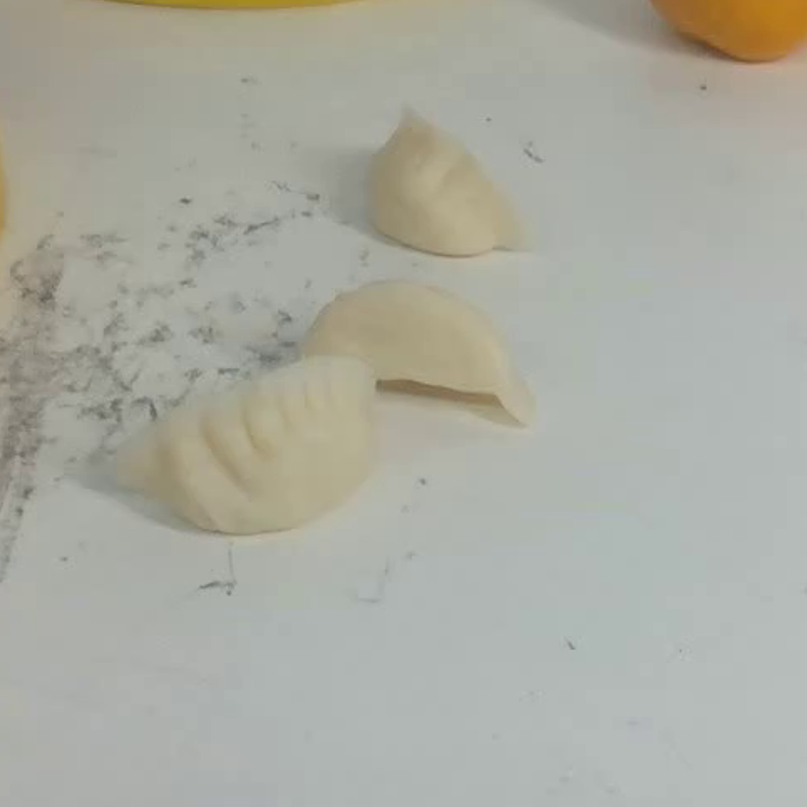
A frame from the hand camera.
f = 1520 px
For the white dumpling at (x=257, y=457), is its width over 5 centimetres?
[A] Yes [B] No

[B]

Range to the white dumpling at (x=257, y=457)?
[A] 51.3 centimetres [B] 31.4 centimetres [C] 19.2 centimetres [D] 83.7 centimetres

[B]

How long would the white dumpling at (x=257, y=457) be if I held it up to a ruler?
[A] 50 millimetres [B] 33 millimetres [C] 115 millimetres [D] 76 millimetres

[A]

